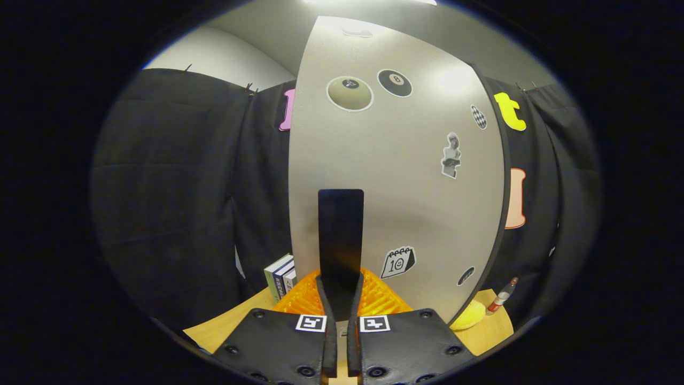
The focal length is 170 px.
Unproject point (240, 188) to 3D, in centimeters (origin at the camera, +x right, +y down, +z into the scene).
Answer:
(-59.1, -7.1, 85.0)

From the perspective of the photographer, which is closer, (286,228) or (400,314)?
(400,314)

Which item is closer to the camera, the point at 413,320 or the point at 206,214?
the point at 413,320

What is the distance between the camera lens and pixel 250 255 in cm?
83.2

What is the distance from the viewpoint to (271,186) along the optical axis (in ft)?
2.66

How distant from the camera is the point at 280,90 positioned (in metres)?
0.81

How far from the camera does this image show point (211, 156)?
74.4cm

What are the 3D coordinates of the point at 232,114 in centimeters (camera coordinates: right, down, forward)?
(-72.2, -61.4, 80.2)

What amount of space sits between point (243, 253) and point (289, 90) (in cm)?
111.4

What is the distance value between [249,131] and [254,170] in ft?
0.96

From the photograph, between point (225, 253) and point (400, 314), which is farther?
point (225, 253)

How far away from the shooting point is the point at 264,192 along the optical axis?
0.82 m

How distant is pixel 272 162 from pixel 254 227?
0.40 metres

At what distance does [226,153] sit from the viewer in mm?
809

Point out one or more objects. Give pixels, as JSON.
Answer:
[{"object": "shoe cabinet door", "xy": [396, 176]}, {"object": "handle", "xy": [340, 235]}, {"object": "books", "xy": [280, 275]}, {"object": "wooden table", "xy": [224, 323]}]

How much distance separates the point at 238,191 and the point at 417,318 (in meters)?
1.03

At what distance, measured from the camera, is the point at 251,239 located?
32.92 inches

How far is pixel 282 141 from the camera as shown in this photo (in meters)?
0.80
